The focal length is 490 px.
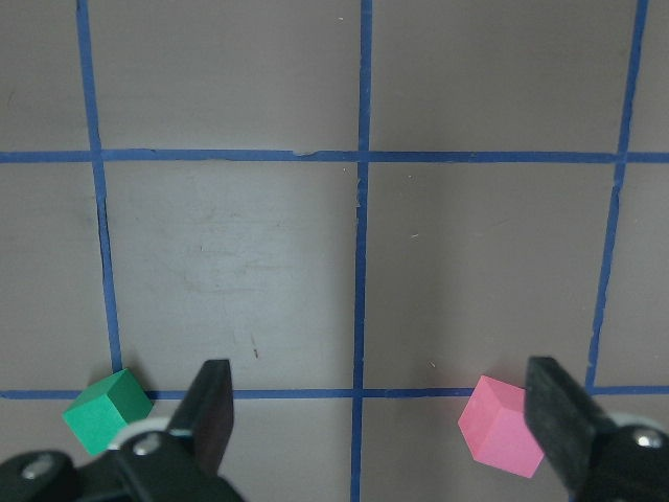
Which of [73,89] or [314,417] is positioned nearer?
[73,89]

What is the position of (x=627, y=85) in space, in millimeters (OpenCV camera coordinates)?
(255, -147, 436)

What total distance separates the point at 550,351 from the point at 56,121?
512 millimetres

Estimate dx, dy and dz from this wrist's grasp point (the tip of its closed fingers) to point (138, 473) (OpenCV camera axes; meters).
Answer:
(-0.049, 0.003, -0.069)

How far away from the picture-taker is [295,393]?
0.495 m

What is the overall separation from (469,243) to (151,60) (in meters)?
0.328

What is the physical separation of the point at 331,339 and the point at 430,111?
0.768ft

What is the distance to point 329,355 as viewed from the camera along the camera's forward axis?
0.486 metres

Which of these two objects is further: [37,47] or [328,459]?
[328,459]

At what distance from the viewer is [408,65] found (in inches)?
16.78

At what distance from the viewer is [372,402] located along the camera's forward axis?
0.499 metres

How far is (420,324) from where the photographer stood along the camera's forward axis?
0.482 metres

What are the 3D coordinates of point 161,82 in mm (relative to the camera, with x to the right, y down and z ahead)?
(-157, -145, 423)

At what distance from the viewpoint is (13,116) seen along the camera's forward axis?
42.6cm

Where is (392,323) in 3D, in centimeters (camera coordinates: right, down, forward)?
(4.9, 7.3, 48.1)

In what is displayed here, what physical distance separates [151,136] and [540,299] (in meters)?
0.396

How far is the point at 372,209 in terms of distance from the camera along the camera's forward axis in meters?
0.454

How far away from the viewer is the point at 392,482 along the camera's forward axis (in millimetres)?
521

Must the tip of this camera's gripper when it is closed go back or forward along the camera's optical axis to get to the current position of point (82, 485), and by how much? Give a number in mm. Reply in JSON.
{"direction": "back", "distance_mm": 64}

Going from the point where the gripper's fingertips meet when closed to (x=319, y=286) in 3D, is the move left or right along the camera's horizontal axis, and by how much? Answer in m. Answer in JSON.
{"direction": "left", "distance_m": 0.034}

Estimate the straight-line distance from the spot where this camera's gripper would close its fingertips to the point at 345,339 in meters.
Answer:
0.328

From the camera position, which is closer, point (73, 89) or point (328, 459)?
point (73, 89)

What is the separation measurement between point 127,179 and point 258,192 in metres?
0.119

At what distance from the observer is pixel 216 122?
432 mm

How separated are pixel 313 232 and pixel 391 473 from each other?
272 millimetres
